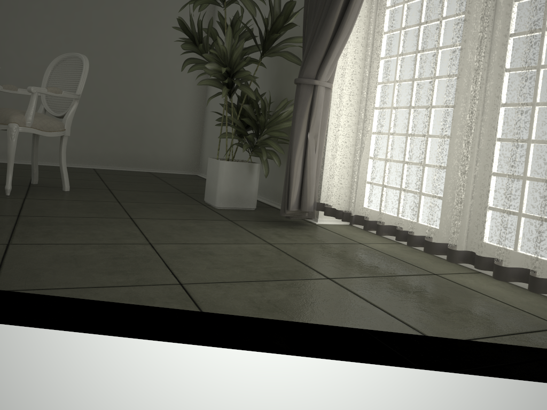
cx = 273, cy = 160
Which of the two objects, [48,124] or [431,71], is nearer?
[431,71]

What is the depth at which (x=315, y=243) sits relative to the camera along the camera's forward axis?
2593mm

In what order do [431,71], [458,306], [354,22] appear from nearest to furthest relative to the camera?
[458,306] → [431,71] → [354,22]

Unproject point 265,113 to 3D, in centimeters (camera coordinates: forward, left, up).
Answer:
(346, 6, 34)

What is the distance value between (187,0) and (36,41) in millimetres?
1780

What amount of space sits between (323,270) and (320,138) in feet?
3.93

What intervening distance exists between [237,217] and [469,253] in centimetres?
158

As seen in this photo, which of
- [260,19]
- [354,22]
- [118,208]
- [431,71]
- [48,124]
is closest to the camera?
[431,71]

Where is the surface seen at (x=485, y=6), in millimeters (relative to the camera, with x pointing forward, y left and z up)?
(1992, -895, 652)

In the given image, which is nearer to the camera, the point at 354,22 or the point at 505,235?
the point at 505,235

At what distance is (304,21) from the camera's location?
3219mm

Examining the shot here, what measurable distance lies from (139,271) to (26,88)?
414 centimetres

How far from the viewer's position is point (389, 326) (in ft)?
4.84

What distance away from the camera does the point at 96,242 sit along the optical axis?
213cm

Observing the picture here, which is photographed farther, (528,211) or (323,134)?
(323,134)

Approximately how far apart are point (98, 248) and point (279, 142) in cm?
184

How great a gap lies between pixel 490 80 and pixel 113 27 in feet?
14.9

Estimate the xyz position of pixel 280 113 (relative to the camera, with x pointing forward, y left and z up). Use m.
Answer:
(3.52, -0.05, 0.35)

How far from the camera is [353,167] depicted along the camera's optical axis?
2.82 m

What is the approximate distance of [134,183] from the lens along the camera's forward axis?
4436 mm

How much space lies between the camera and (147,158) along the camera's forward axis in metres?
5.69

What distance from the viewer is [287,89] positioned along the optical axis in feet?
12.7

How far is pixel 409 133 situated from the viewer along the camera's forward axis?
248 centimetres
